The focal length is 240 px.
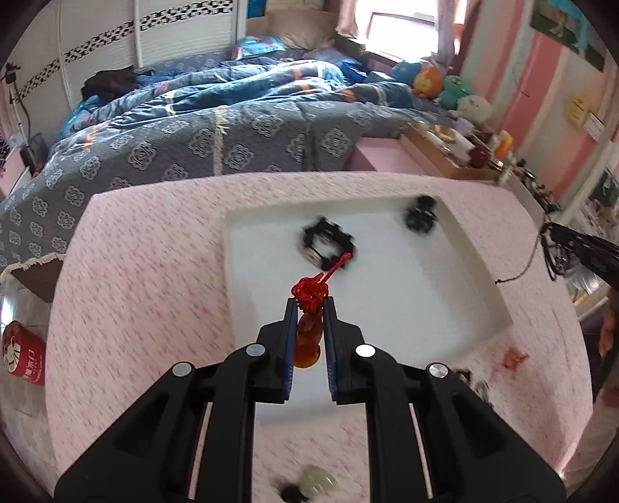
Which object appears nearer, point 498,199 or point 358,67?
point 498,199

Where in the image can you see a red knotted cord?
[309, 293]

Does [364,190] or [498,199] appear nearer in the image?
[364,190]

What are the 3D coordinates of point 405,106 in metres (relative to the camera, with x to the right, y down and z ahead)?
(0.415, -0.610, 0.848)

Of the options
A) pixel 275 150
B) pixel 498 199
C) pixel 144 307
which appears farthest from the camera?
pixel 275 150

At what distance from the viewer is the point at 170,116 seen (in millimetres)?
872

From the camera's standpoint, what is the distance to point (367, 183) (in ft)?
1.270

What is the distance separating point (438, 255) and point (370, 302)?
14.1cm

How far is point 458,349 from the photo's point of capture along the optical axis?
23.3 cm

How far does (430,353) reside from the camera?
0.751 ft

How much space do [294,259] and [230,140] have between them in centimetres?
43.7

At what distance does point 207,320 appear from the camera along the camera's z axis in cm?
22.4

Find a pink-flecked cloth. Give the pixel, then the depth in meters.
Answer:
[146, 278], 0.238 meters

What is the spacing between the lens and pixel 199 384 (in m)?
0.061

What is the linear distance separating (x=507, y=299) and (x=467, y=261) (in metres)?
0.109

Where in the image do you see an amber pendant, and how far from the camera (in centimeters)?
(308, 341), 11.0 centimeters

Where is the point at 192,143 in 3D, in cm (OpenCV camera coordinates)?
(-29.8, -26.2, 51.5)

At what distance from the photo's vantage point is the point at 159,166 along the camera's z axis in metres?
0.516

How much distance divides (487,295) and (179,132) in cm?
72.3

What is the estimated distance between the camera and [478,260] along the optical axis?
11.12 inches

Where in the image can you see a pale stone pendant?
(317, 481)

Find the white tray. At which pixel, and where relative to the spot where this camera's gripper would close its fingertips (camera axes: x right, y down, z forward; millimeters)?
[477, 271], offset (244, 0, 154)
